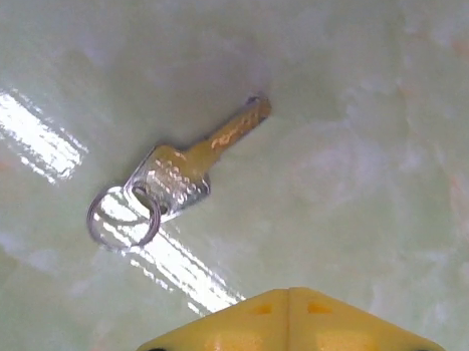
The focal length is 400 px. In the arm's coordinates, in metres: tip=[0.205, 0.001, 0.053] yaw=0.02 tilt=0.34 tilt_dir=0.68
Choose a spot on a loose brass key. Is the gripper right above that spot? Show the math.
Loose brass key: at (199, 161)
Spot straight below the gripper: (254, 209)
Gap right in the picture: about -0.018 m
Gap up in the picture: about 0.018 m
Picture right, in the arm's axes = (cos(yaw), sin(yaw)) = (cos(0.02), sin(0.02)) = (1.000, 0.020)
Picture up, in the arm's axes = (-sin(yaw), cos(yaw)) = (-0.020, 1.000)
Move = gap right * picture right + gap up * picture up = -0.018 * (1.000, 0.020) + 0.018 * (-0.020, 1.000) = (-0.018, 0.018) m
Goal = tip + move = (0.205, 0.001) + (-0.018, 0.018) = (0.187, 0.019) m
Distance to move = sqrt((-0.018)^2 + 0.018^2) = 0.025 m
Lined up (within 0.02 m)? 0.025 >= 0.02, so no
